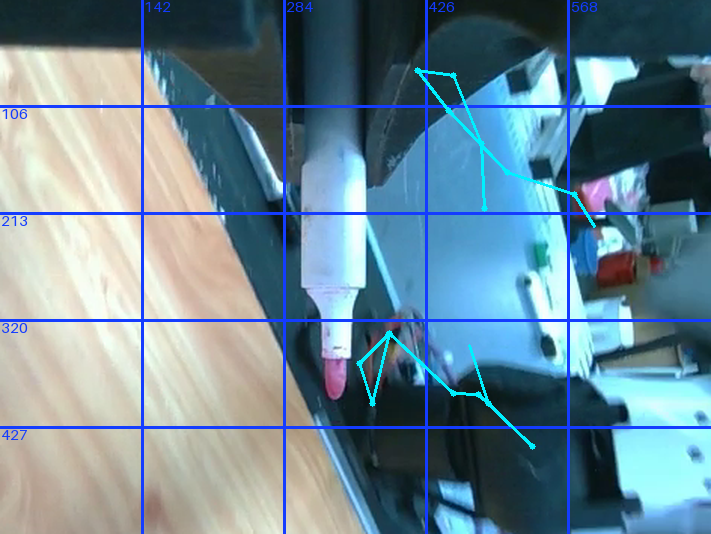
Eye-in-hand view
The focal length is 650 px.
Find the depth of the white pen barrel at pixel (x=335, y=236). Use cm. That's 13.7 centimetres.
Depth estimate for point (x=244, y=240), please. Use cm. Estimated at 34.9 centimetres.
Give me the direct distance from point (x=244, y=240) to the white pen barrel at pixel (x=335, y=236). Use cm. It comes to 21.9 centimetres.
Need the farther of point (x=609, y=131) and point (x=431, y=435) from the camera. The more distant is point (x=609, y=131).
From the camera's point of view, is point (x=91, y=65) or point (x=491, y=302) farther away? Looks like point (x=491, y=302).
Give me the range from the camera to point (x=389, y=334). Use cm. I'd estimate 45.0 centimetres.
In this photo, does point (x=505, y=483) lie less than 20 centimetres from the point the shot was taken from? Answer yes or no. no
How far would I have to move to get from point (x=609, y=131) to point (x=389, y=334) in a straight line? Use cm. Somewhere around 192.0 centimetres.
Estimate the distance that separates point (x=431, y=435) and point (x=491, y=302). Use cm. About 29.5 centimetres.
